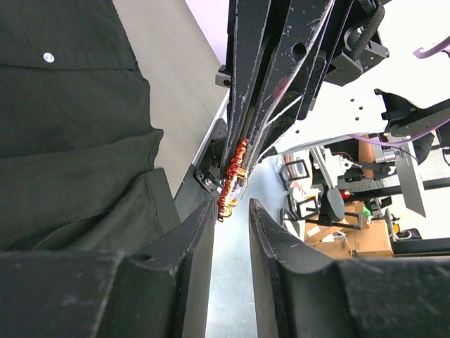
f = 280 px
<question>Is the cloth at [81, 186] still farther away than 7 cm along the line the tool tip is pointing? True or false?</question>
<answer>true</answer>
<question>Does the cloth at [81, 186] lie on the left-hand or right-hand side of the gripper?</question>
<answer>left</answer>
